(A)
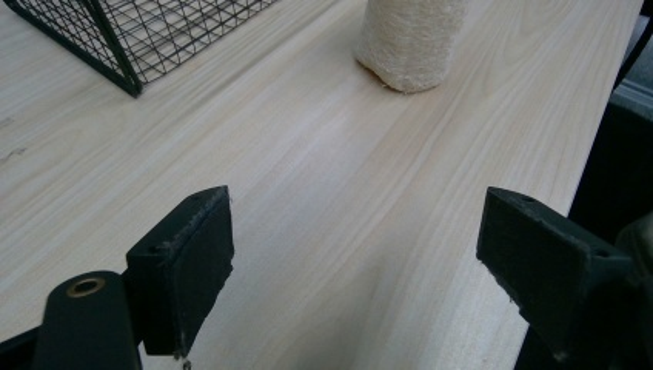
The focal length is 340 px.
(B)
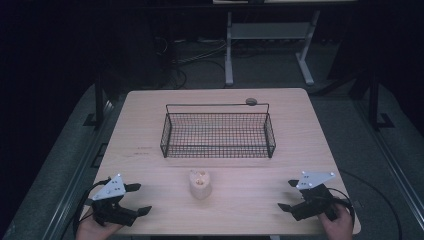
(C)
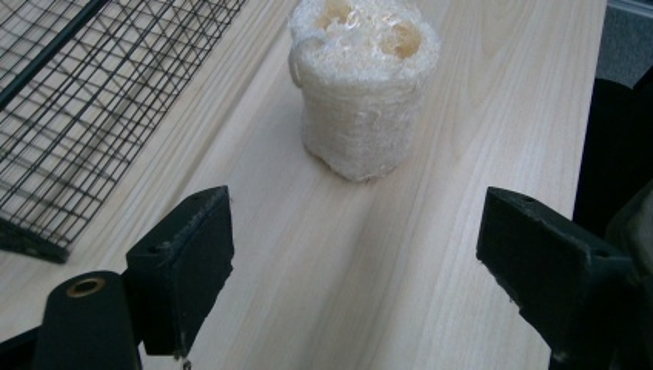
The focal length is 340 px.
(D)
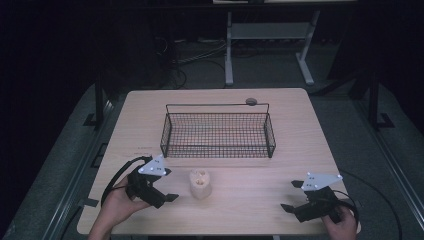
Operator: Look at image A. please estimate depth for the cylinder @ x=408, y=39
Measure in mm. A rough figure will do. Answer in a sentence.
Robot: The cylinder @ x=408, y=39 lies at roughly 185 millimetres from the camera.
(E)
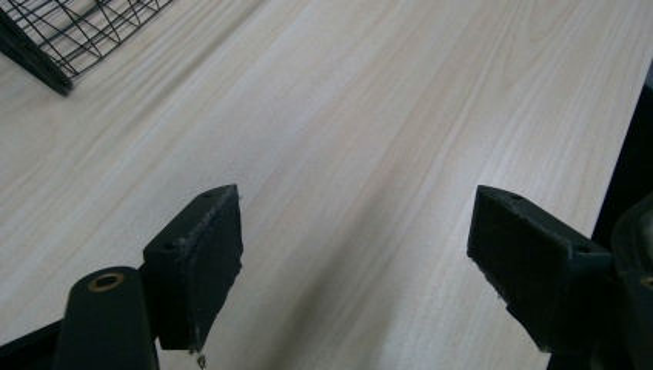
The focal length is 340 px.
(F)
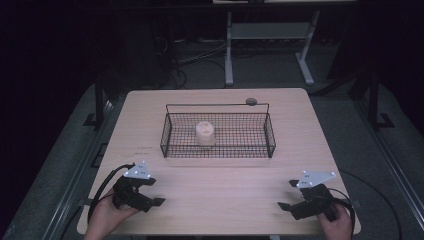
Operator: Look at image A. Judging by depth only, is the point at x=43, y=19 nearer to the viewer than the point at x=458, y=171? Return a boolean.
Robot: False
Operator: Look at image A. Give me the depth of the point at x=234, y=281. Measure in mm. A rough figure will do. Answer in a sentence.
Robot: Along the camera's viewing axis, the point at x=234, y=281 is 154 millimetres out.
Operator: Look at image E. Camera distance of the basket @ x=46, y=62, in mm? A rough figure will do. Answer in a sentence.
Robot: The estimated depth of the basket @ x=46, y=62 from the camera is 142 millimetres.
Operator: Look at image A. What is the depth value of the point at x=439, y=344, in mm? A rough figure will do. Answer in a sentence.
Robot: The estimated depth of the point at x=439, y=344 from the camera is 143 millimetres.
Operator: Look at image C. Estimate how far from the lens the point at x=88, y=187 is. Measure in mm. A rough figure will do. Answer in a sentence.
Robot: The camera is separated from the point at x=88, y=187 by 191 millimetres.
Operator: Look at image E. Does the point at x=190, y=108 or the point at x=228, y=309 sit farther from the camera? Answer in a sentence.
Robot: Between the point at x=190, y=108 and the point at x=228, y=309, the more distant from the lens is the point at x=190, y=108.
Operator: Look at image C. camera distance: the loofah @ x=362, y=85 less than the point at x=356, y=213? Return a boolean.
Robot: True
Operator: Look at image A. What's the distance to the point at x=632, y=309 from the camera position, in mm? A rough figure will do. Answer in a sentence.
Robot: In camera coordinates, the point at x=632, y=309 has a depth of 61 millimetres.
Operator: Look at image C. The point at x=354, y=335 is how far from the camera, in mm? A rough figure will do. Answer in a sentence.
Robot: The point at x=354, y=335 sits 165 millimetres from the camera.
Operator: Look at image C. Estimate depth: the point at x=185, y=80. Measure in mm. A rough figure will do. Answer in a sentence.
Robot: The depth of the point at x=185, y=80 is 219 millimetres.
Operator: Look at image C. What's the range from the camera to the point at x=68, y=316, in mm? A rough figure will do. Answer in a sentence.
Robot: Seen from the camera, the point at x=68, y=316 lies at a depth of 55 millimetres.
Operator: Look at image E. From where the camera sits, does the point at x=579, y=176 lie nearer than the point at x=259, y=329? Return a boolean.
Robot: False
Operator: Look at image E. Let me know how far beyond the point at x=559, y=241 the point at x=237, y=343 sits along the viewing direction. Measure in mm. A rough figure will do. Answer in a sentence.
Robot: The depth offset of the point at x=237, y=343 relative to the point at x=559, y=241 is 65 millimetres.
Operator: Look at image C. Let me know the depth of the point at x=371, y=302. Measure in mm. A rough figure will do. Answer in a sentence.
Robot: The range from the camera to the point at x=371, y=302 is 170 millimetres.
